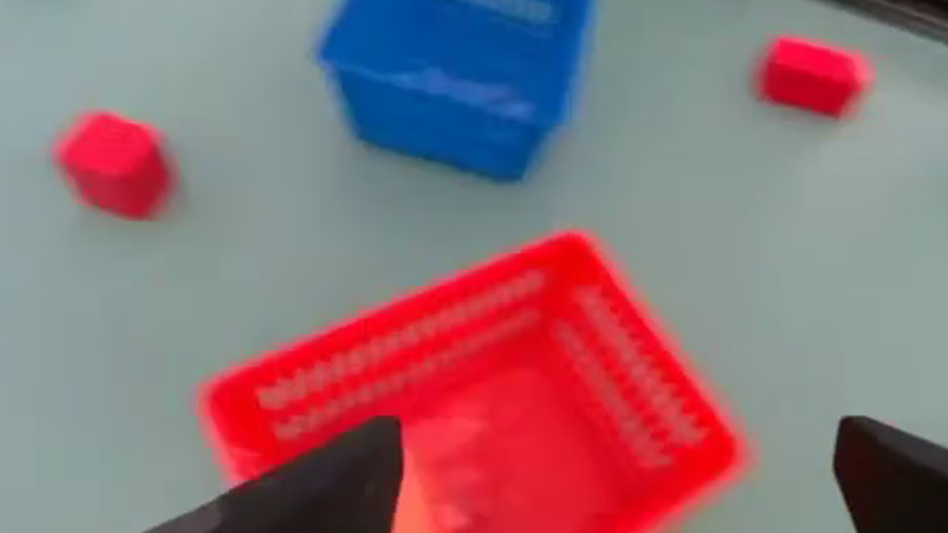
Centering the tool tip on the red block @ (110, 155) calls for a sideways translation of 19.2 cm left.
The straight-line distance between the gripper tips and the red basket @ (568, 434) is 17.1 cm.
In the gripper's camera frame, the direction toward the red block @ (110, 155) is up.
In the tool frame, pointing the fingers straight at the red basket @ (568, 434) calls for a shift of 0.7 cm left and 8.0 cm down.
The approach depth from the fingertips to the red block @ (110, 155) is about 17.4 cm.
